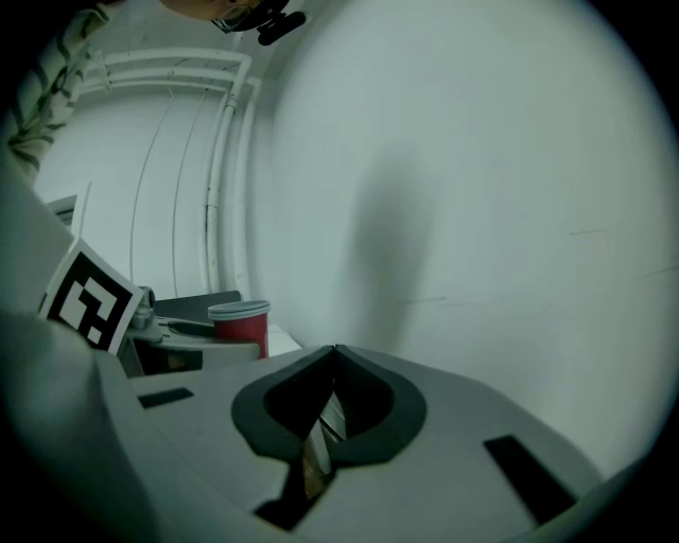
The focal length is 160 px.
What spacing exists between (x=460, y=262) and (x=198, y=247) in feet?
3.874

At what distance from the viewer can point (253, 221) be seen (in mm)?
1063

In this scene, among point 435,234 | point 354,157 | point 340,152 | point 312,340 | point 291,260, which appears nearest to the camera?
point 435,234

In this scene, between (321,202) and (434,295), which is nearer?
(434,295)

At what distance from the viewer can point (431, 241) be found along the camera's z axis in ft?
1.019

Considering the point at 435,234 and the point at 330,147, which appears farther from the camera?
the point at 330,147

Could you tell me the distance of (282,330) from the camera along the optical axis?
2.860 ft

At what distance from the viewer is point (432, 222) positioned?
304 mm

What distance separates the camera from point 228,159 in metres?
0.944

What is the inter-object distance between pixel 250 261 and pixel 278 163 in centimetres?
72.4

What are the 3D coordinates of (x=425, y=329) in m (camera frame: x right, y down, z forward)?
(0.202, 0.140, 0.329)

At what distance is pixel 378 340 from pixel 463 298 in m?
0.269

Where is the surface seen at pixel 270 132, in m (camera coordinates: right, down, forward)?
(-0.619, -1.249, 1.152)

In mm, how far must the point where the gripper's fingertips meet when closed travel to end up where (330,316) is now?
546

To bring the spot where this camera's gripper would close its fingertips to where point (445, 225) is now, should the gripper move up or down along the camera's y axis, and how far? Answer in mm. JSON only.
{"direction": "up", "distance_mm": 139}

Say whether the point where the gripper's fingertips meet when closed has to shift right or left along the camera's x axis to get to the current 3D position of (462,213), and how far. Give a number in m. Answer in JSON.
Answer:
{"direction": "right", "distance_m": 0.244}

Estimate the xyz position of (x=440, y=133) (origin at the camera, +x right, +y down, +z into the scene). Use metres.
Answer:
(0.223, -0.292, 0.251)

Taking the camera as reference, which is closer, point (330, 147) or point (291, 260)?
point (330, 147)

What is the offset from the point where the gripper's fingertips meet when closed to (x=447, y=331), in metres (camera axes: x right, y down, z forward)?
(0.239, 0.081, 0.184)

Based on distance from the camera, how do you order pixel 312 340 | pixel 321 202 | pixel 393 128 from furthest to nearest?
pixel 312 340 → pixel 321 202 → pixel 393 128

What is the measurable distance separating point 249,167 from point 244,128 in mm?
364

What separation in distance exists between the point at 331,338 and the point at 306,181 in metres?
0.718

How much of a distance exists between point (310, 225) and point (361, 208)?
0.998 feet

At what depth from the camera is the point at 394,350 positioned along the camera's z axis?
0.403 m

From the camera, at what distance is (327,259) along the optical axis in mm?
616

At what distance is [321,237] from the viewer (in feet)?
2.075

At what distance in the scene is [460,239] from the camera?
0.860 ft
